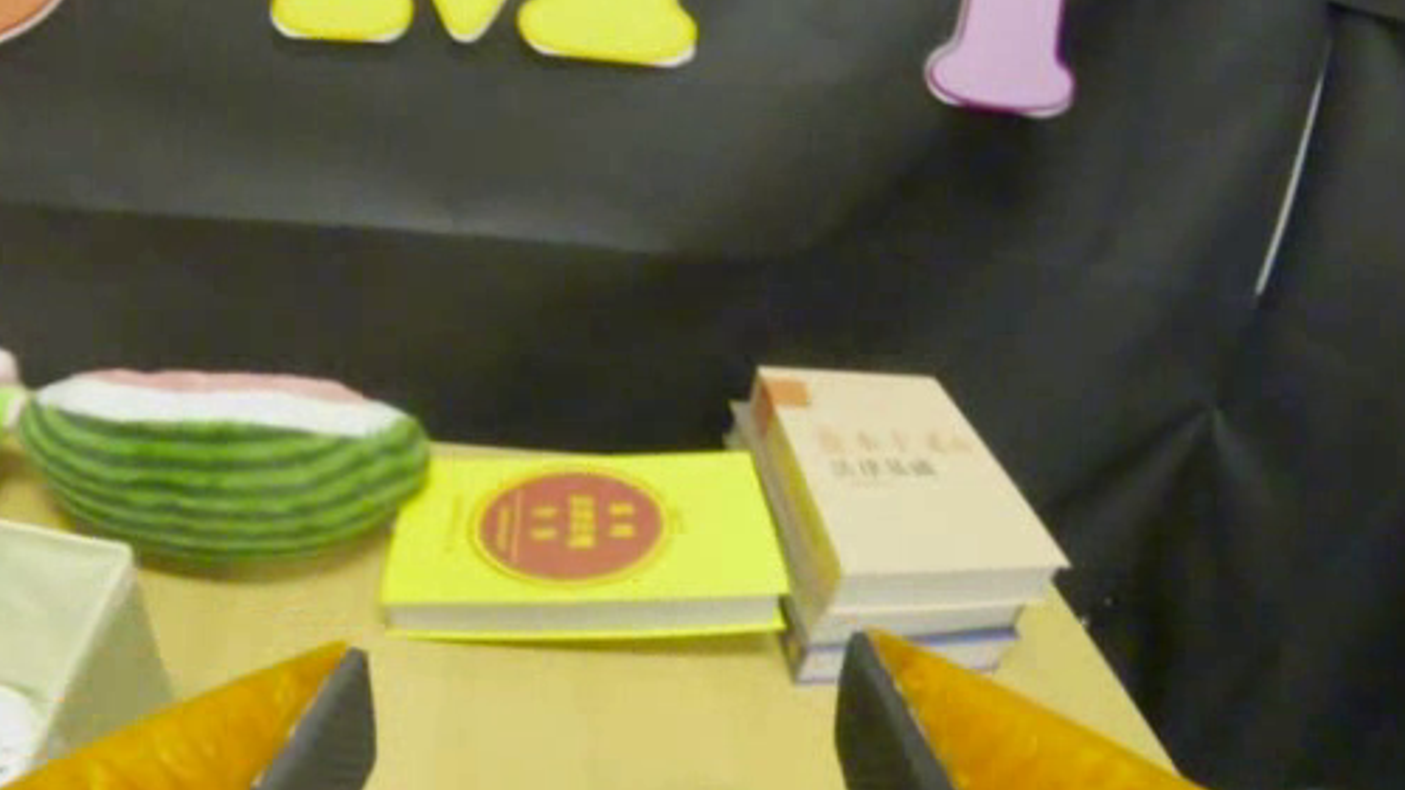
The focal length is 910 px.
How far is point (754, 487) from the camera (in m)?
0.66
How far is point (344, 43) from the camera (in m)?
0.71
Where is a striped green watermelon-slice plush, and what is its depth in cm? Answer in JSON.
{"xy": [223, 456], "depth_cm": 52.6}
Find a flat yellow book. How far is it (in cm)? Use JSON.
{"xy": [583, 541], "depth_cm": 60.0}
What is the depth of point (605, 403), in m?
0.87
